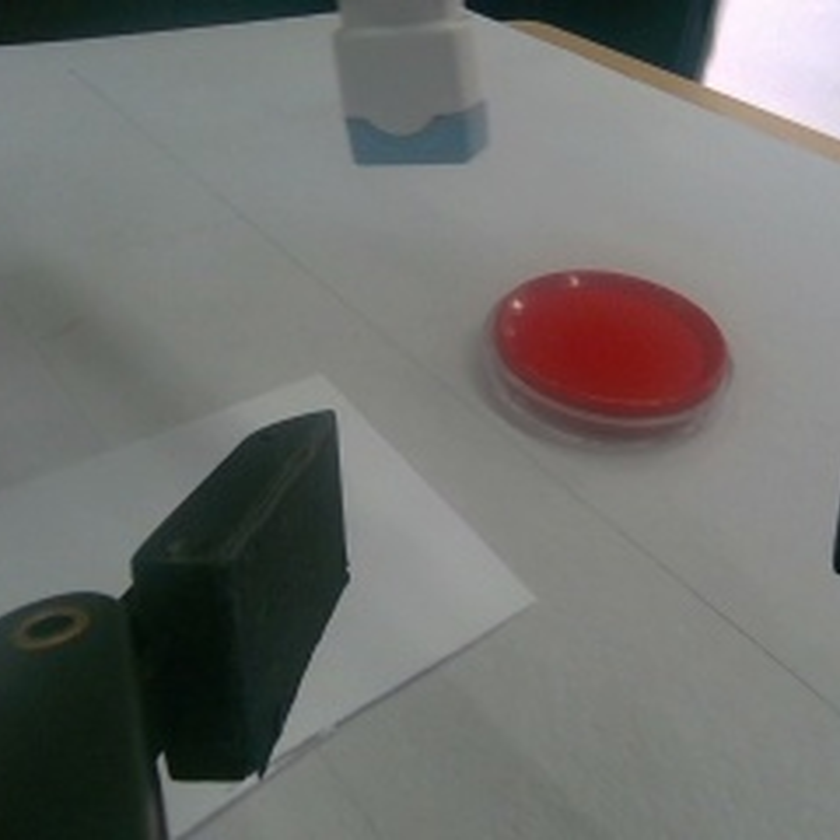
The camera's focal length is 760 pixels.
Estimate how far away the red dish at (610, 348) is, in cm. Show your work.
Actual size ≈ 7.3 cm
Opposite edges: (496, 326), (727, 368)
Size in pixels = sqrt((727 - 496)^2 + (368 - 326)^2) = 235 px
Depth = focal length * actual size / size in pixels = 760 * 7.3 / 235 = 23.6 cm
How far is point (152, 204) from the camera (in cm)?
30.5
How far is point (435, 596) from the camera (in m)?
0.180
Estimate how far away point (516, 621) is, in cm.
17.7
